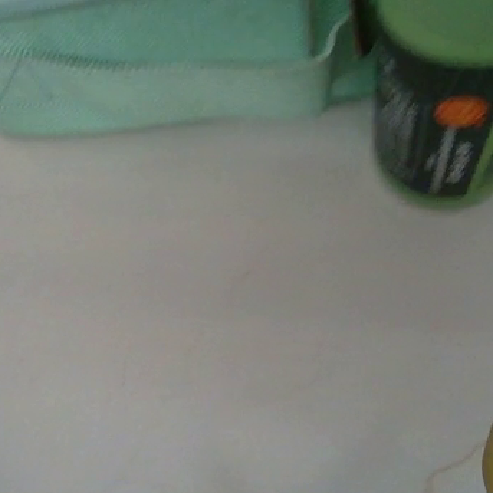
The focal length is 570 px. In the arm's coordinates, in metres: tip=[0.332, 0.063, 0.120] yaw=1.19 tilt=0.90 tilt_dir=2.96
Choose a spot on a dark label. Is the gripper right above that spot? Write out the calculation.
Dark label: pixel (459, 82)
Going straight down, the gripper lands at: (278, 464)
Error right in the image ≈ 0.059 m
Error up in the image ≈ 0.087 m
Image right, in the arm's axes = (cos(yaw), sin(yaw)) = (cos(1.19), sin(1.19)) = (0.372, 0.928)
Image up, in the arm's axes = (-sin(yaw), cos(yaw)) = (-0.928, 0.372)
Move = error right × image right + error up × image up = 0.059 × (0.372, 0.928) + 0.087 × (-0.928, 0.372) = (-0.059, 0.087) m
Target = tip + move = (0.332, 0.063) + (-0.059, 0.087) = (0.273, 0.150) m
Distance to move = √((-0.059)² + 0.087²) = 0.105 m
Lined up (within 0.02 m)? 0.105 ≥ 0.02, so no
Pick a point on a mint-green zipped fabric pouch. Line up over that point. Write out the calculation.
Mint-green zipped fabric pouch: pixel (115, 23)
Going straight down, the gripper lands at: (278, 464)
Error right in the image ≈ -0.041 m
Error up in the image ≈ 0.137 m
Image right, in the arm's axes = (cos(yaw), sin(yaw)) = (cos(1.19), sin(1.19)) = (0.372, 0.928)
Image up, in the arm's axes = (-sin(yaw), cos(yaw)) = (-0.928, 0.372)
Move = error right × image right + error up × image up = -0.041 × (0.372, 0.928) + 0.137 × (-0.928, 0.372) = (-0.142, 0.013) m
Target = tip + move = (0.332, 0.063) + (-0.142, 0.013) = (0.190, 0.076) m
Distance to move = √((-0.142)² + 0.013²) = 0.143 m
Lined up before the move (within 0.02 m)? 0.143 ≥ 0.02, so no
